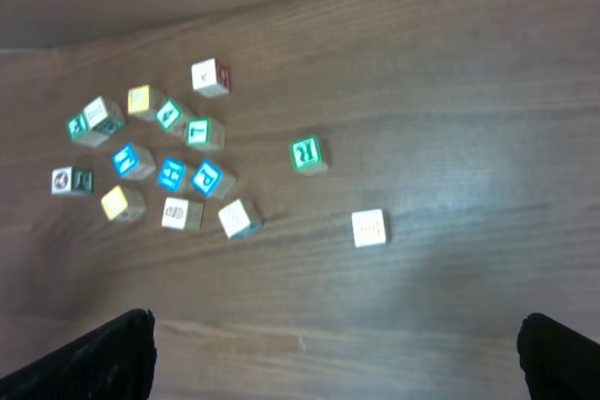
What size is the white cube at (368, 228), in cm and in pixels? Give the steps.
Real size: about 3.2 cm
Edges: (366, 210), (371, 244)
Apparent size = sqrt((371 - 366)^2 + (244 - 210)^2) = 34 px
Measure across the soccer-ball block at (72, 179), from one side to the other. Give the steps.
Real size: about 3.5 cm
Edges: (72, 167), (72, 195)
Apparent size = 195 - 167 = 28 px
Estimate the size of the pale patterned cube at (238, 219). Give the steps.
Real size: about 3.8 cm
Edges: (223, 227), (256, 211)
Apparent size = sqrt((256 - 223)^2 + (227 - 211)^2) = 37 px
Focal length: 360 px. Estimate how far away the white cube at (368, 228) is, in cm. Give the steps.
Distance = focal length * real size / apparent size = 360 * 3.2 / 34 = 33.9 cm
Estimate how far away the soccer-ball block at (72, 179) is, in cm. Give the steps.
Distance = focal length * real size / apparent size = 360 * 3.5 / 28 = 45.0 cm
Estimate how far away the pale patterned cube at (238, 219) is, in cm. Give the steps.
Distance = focal length * real size / apparent size = 360 * 3.8 / 37 = 37.0 cm
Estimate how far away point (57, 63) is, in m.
0.510
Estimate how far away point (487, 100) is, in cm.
35.3
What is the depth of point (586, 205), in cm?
32.1
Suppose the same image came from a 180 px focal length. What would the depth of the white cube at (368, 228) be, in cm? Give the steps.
Distance = focal length * real size / apparent size = 180 * 3.2 / 34 = 16.9 cm
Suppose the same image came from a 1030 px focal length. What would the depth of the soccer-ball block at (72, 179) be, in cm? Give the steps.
Distance = focal length * real size / apparent size = 1030 * 3.5 / 28 = 128.8 cm
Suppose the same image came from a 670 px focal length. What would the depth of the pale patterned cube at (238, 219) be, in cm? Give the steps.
Distance = focal length * real size / apparent size = 670 * 3.8 / 37 = 68.8 cm
